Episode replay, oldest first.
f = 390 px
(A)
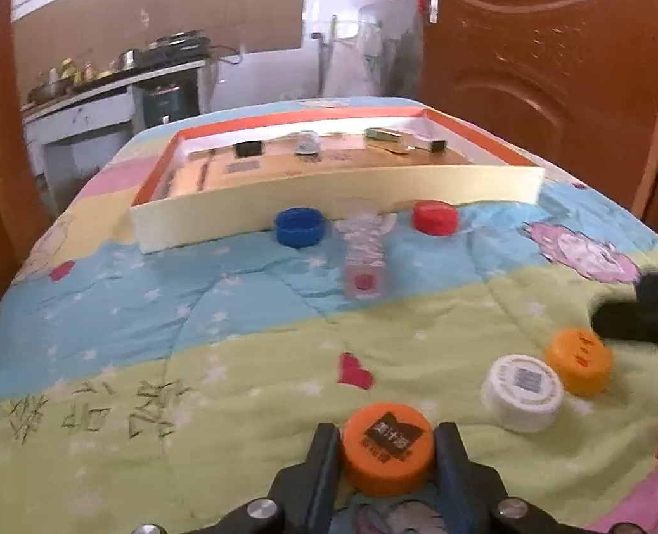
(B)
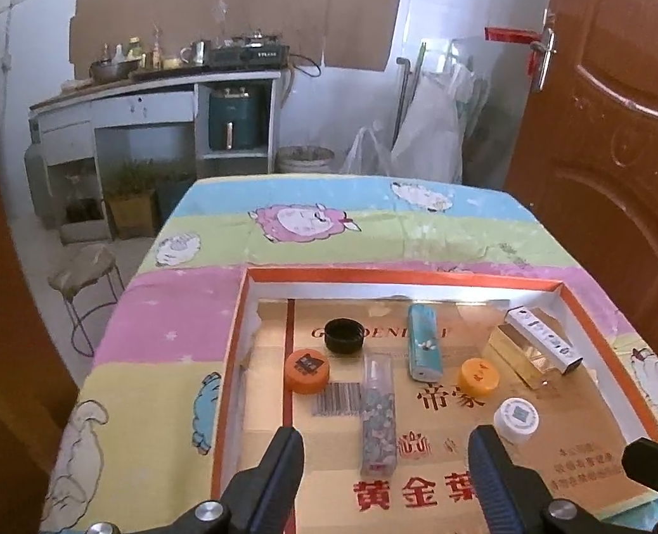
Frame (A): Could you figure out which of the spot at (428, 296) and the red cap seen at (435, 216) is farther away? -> The red cap seen at (435, 216), by depth.
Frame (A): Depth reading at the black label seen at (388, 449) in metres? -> It's about 0.105 m away.
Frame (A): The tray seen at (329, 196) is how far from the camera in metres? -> It's about 0.247 m away.
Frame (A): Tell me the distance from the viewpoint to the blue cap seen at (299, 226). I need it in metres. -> About 0.233 m.
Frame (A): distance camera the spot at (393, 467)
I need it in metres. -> Around 0.100 m.
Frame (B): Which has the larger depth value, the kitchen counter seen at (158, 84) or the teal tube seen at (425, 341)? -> I think the kitchen counter.
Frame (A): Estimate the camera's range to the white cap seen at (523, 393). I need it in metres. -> Approximately 0.118 m.
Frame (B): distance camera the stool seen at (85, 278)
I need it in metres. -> 1.027 m.
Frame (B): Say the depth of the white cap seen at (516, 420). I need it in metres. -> 0.216 m or so.
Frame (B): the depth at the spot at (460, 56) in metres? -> 1.826 m.
